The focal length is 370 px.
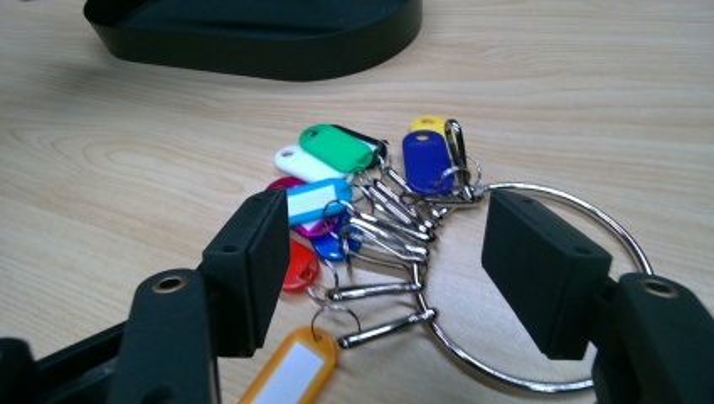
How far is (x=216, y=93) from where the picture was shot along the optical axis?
0.251 m

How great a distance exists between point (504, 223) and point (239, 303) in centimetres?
6.4

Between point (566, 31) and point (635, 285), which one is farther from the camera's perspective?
point (566, 31)

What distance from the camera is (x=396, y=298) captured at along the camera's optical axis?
14.2cm

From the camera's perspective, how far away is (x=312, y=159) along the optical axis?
0.191 meters

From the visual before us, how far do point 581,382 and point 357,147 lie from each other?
0.132m

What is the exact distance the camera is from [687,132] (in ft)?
0.581

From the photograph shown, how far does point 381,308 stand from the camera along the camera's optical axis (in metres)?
0.140

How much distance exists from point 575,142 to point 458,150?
70 mm

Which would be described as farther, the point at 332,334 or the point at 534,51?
the point at 534,51

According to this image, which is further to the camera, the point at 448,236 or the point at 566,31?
the point at 566,31

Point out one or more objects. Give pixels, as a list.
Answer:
- big metal key ring (588,221)

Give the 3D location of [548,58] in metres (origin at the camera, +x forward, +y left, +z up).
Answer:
(0.229, -0.120, 0.090)

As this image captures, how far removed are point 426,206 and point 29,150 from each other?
260mm

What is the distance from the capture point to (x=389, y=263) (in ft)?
0.488

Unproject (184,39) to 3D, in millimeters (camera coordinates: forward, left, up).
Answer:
(256, 121, 114)

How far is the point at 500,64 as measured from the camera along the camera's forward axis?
0.231 m

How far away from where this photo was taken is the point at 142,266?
16.8 centimetres
